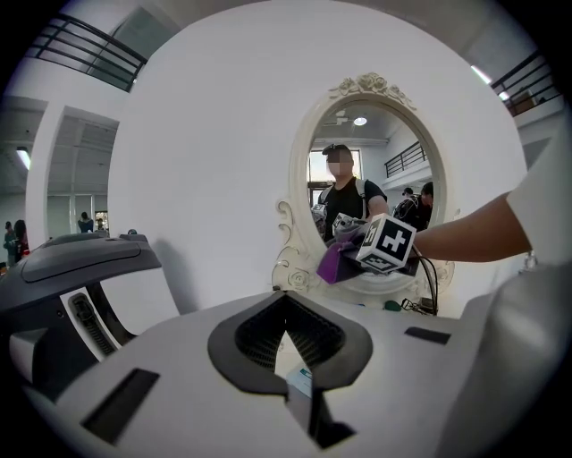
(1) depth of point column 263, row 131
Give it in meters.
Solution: 0.356 m
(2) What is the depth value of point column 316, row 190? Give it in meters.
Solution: 0.362 m
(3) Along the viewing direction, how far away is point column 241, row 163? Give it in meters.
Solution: 0.385 m
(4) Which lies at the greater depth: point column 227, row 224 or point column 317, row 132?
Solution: Point column 227, row 224
